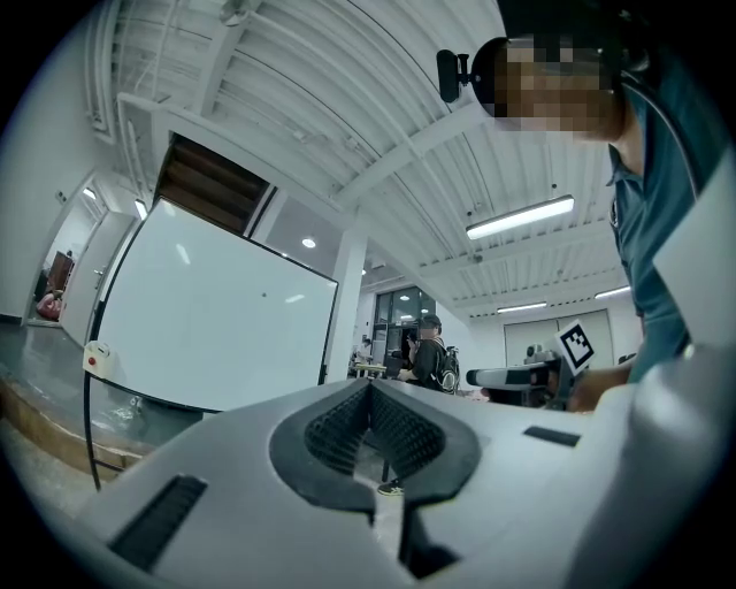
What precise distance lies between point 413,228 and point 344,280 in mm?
1242

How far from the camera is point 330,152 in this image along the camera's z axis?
132.3 centimetres

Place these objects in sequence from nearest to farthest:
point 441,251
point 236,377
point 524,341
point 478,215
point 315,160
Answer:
point 236,377 → point 315,160 → point 478,215 → point 441,251 → point 524,341

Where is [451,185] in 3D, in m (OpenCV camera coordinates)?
(0.858, -1.112, 1.512)

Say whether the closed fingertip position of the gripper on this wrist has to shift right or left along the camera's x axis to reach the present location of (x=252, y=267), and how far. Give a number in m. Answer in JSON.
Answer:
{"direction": "left", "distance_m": 0.603}

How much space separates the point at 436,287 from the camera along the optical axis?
3349mm

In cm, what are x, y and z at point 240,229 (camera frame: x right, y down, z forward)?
(-141.1, -72.2, 162.3)

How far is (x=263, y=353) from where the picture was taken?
2.548 feet

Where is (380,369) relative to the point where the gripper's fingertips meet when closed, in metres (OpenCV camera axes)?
(0.276, 1.669, 3.642)

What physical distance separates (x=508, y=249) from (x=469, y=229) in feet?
3.520

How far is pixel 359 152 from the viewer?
1.309m

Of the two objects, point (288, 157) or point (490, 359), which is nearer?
point (288, 157)

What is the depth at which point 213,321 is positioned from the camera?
0.630 metres

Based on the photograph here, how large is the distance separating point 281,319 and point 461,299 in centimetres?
422.0

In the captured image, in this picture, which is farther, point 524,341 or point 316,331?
point 524,341

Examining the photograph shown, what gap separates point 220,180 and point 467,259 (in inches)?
131.54

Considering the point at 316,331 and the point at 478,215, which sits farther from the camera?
the point at 478,215

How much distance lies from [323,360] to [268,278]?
0.580 meters

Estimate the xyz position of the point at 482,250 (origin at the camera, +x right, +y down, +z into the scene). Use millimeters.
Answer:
(1758, -674, 2340)

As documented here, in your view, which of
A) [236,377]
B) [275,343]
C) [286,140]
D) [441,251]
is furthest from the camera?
[441,251]

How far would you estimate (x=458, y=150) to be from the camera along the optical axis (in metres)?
1.164

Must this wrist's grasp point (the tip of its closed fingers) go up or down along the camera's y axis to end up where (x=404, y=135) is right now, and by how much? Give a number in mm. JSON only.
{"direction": "up", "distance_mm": 1155}

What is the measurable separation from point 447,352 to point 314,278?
4.115 ft

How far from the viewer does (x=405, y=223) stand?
83.49 inches

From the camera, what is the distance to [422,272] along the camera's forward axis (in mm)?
2983

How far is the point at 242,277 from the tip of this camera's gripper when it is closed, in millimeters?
911

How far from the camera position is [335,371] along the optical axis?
136.1 cm
